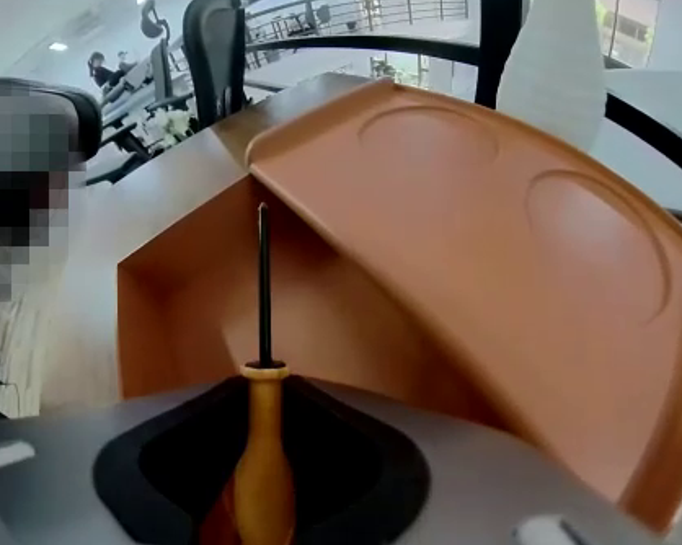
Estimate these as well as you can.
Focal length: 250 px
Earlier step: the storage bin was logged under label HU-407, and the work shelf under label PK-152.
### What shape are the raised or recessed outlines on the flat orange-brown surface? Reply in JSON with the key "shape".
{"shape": "circular"}

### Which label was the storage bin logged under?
The storage bin was logged under label HU-407.

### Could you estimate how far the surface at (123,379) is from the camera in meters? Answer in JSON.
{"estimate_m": 0.084}

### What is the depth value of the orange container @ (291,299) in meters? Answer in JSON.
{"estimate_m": 0.154}

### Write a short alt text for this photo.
A screwdriver with a yellowish-brown handle in front of an open orange-brown box and its tilted lid or tray, in a bright office.

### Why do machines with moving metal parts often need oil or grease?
Oil or grease reduces friction between the moving parts, so they wear less and run cooler.

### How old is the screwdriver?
The photo can't show how old the screwdriver is.

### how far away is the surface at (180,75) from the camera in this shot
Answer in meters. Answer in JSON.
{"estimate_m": 1.072}

